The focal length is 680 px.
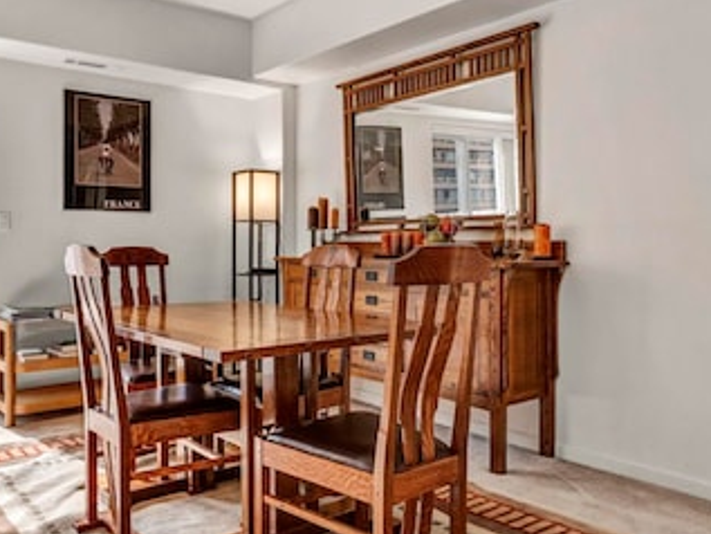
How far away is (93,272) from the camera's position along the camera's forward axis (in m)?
2.03

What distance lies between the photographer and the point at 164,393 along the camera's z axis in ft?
7.91

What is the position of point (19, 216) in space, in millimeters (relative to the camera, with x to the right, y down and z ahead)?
(-2109, -316, 4045)

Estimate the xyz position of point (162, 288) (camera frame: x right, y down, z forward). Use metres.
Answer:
(-0.99, 0.11, 3.37)

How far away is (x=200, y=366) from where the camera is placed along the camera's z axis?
2703 millimetres

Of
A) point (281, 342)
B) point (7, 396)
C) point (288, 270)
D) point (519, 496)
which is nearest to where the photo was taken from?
point (281, 342)

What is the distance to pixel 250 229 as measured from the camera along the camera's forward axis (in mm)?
4971

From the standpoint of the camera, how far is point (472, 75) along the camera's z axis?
370cm

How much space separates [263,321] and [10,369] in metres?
2.03

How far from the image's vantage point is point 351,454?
1768mm

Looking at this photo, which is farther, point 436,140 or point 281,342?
point 436,140

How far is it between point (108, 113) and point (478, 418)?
3050 mm

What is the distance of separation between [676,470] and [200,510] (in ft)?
6.43

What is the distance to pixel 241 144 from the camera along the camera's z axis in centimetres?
516

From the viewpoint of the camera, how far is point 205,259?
4.98 m

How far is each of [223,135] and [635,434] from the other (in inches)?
135

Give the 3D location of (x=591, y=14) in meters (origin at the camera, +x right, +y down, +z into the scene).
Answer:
(1.06, -1.16, 3.20)

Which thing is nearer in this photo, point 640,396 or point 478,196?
point 640,396

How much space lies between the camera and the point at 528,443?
3522 mm

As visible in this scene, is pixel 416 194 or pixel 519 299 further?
pixel 416 194

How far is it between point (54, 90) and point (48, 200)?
0.71 metres

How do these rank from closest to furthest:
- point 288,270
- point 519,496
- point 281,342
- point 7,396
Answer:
point 281,342, point 519,496, point 7,396, point 288,270

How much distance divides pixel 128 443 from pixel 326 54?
279 centimetres
